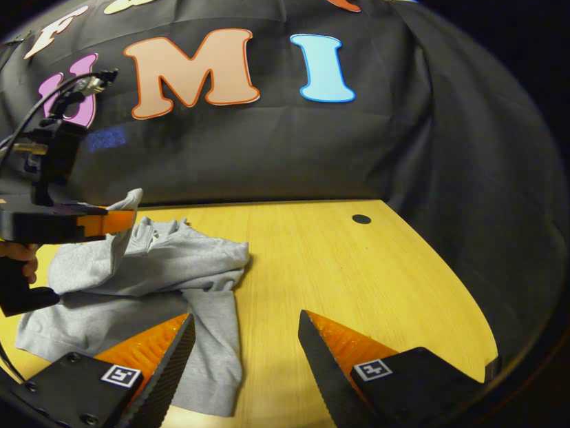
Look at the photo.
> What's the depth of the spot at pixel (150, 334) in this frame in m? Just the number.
0.093
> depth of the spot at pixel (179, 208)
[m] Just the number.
0.648
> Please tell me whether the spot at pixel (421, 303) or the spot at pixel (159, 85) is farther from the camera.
spot at pixel (159, 85)
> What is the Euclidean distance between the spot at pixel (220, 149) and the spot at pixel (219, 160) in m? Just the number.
0.038
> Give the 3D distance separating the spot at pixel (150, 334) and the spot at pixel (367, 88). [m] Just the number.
0.809
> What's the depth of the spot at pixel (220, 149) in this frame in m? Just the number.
0.596
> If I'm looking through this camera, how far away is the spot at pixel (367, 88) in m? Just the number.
0.574
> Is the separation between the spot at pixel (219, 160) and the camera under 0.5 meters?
no
